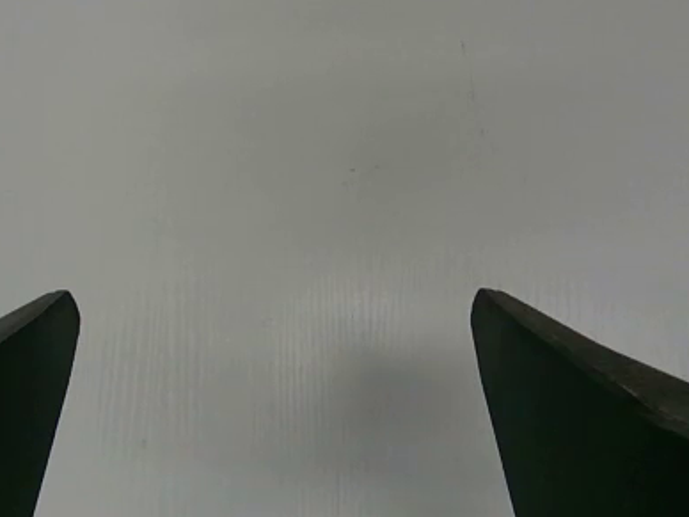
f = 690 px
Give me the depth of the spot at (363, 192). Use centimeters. Around 36.9 centimeters.
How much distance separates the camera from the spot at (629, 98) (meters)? Roughly 0.359 meters from the viewpoint.
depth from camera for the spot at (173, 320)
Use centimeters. 37.1 centimeters from the camera.
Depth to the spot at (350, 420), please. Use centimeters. It's roughly 35.4 centimeters from the lens.
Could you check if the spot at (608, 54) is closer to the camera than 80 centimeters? Yes.
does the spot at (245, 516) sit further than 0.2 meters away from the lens Yes.
